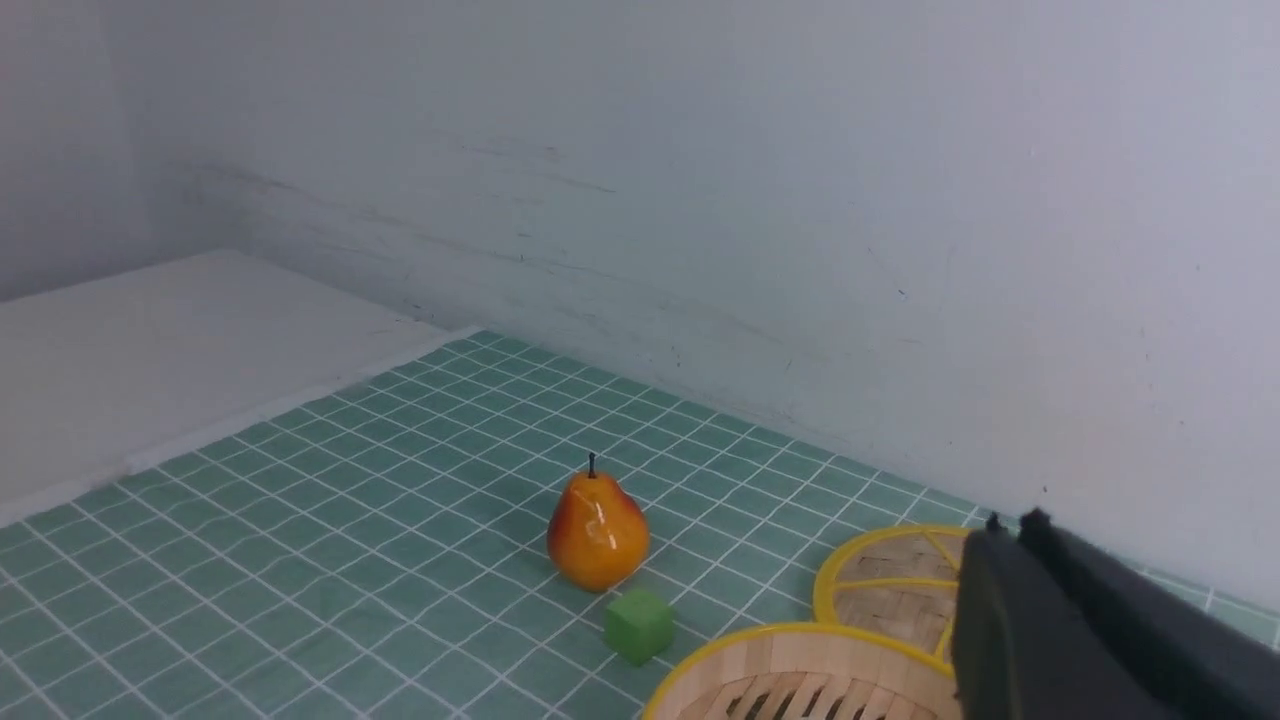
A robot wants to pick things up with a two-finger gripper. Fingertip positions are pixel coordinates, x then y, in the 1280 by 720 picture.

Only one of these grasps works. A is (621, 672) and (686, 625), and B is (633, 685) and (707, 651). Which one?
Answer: A

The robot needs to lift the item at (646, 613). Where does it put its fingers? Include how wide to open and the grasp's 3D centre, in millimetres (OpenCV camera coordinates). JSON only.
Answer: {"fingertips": [[579, 639], [697, 631]], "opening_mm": 87, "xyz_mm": [-15, 191, 670]}

